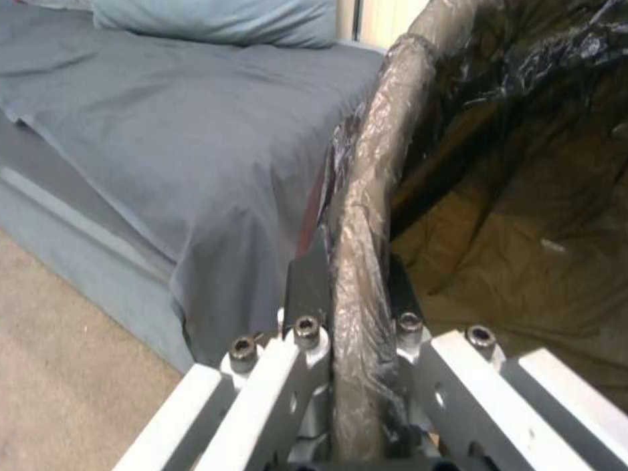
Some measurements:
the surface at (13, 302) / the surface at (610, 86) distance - 85.5 centimetres.
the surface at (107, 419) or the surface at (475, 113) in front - The surface at (475, 113).
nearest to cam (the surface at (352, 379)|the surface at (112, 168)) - The surface at (352, 379).
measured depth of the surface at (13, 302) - 61.4 centimetres.
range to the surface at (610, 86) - 14.8 centimetres.
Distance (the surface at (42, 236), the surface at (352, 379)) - 72.9 centimetres.
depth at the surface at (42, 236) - 60.4 centimetres.
